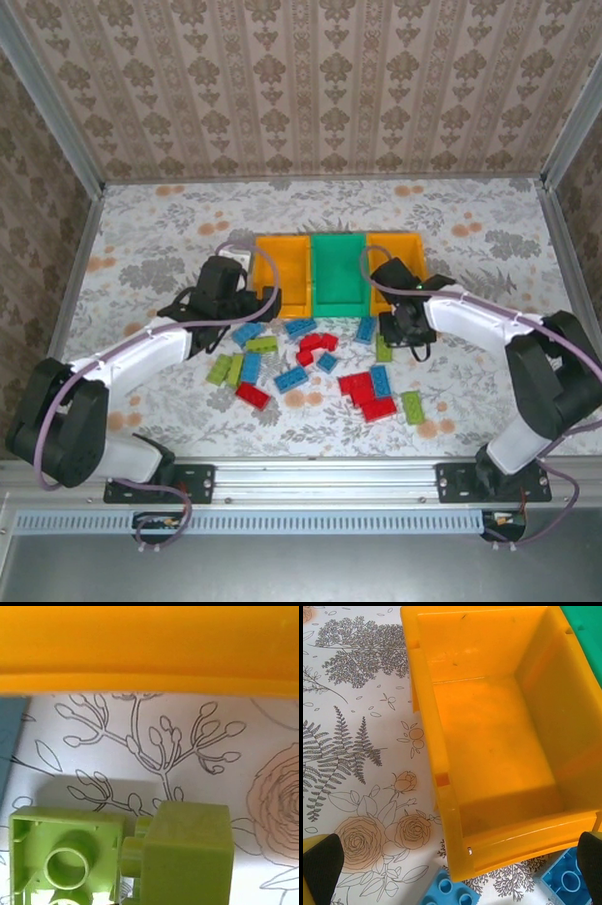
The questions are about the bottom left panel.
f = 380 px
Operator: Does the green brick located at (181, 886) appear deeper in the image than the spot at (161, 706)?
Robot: No.
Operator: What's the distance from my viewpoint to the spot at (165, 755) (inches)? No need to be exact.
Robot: 5 in.
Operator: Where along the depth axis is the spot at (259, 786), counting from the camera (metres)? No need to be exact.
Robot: 0.11 m.
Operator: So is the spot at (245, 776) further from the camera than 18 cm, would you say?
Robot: No.
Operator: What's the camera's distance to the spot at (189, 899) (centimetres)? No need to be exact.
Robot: 8 cm.
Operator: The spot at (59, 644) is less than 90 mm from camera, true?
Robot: Yes.
